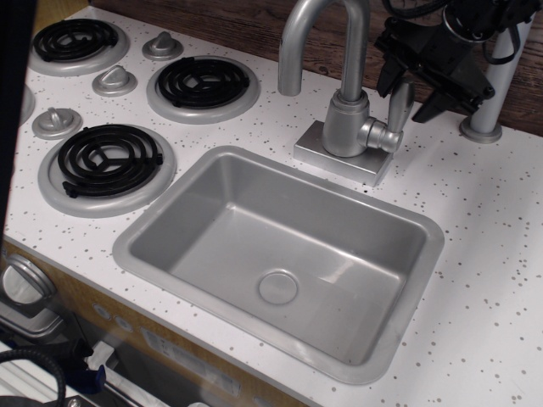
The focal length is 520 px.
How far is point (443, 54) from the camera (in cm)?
39.3
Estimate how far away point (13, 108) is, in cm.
13.4
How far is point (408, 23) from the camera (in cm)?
41.5
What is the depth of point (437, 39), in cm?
38.5
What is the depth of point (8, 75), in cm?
12.9
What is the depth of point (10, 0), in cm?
11.9
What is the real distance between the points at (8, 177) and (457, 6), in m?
0.32
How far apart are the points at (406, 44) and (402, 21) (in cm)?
2.1
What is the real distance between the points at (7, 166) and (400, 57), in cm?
34.8
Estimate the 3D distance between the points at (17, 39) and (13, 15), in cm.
0.6
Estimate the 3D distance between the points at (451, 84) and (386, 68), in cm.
5.5
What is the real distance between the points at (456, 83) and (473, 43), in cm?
5.6
